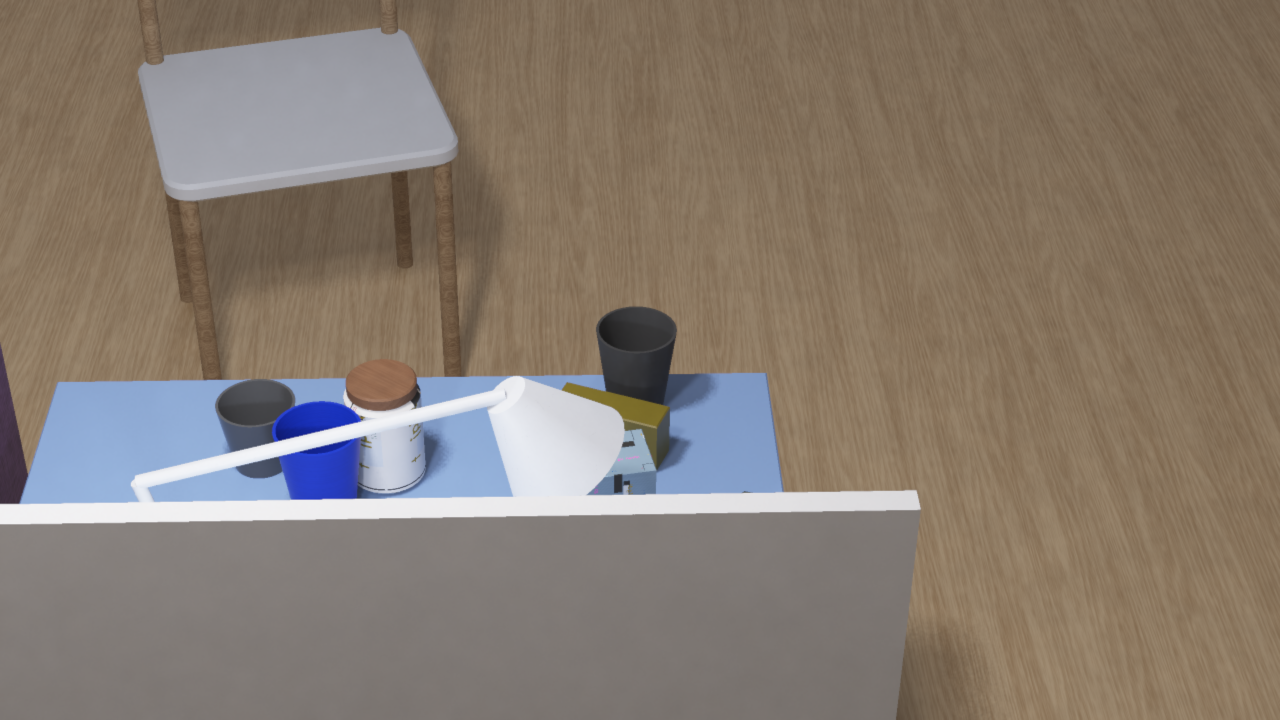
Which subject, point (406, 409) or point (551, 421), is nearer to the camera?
point (551, 421)

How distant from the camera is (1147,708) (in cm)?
283.8

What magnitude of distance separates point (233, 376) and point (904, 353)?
43.79 inches

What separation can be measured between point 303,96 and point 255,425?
1216 mm

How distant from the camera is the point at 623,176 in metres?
3.94

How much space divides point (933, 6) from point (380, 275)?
152.4 cm

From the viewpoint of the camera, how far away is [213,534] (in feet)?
4.56

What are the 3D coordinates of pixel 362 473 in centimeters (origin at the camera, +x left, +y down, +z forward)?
(28.6, 11.7, 215.0)

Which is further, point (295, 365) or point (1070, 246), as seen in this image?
point (1070, 246)

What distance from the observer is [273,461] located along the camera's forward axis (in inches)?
85.51

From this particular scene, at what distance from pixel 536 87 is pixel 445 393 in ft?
6.56

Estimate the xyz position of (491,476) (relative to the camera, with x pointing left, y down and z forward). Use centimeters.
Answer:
(15.6, 12.2, 219.1)

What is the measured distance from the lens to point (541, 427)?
1742 millimetres

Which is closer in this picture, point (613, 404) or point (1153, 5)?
point (613, 404)

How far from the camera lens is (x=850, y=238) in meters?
3.78

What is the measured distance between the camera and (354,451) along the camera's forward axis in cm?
207.3

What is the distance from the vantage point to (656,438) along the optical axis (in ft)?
7.12
